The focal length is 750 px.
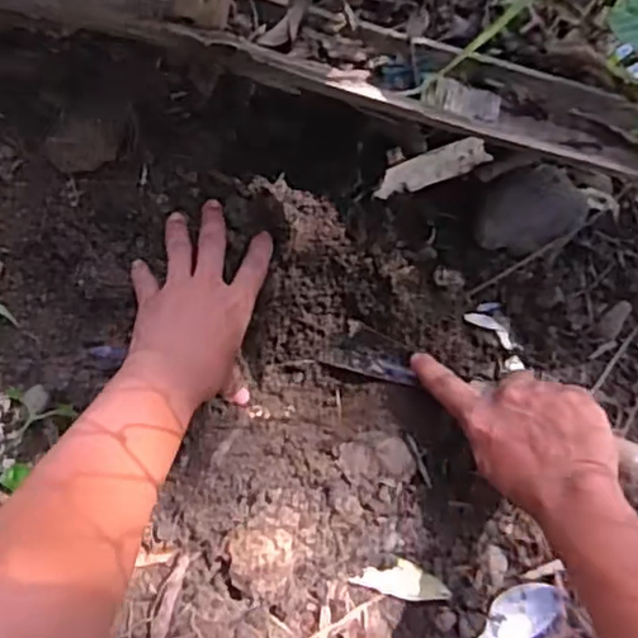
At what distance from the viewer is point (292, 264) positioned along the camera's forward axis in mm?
567

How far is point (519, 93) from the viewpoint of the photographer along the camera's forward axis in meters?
0.512

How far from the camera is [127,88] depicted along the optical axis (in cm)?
53.4

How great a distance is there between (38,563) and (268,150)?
374mm

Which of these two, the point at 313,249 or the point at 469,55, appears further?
the point at 313,249

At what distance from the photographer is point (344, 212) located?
56.6 cm

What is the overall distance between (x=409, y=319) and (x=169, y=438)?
0.796ft

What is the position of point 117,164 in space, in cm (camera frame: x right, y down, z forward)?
(-14.9, -11.4, 54.4)

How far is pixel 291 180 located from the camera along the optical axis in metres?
0.569

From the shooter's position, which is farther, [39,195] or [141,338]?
[39,195]

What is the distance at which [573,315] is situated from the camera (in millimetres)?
618

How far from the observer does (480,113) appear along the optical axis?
0.504m

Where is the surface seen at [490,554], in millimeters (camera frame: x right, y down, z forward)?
(126, 175, 559)

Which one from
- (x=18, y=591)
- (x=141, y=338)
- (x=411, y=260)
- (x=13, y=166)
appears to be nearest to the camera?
(x=18, y=591)

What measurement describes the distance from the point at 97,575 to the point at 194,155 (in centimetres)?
34.9

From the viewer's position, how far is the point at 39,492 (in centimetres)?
29.9

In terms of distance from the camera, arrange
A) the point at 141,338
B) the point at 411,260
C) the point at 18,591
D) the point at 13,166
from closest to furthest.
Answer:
1. the point at 18,591
2. the point at 141,338
3. the point at 13,166
4. the point at 411,260

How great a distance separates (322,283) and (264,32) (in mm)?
192

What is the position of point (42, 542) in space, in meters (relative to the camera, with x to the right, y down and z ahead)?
(-0.105, 0.084, 0.276)

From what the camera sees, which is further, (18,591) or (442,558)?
(442,558)

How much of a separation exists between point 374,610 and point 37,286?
0.340 meters

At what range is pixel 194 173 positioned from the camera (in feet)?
1.820

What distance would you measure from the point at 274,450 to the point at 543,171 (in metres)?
0.289
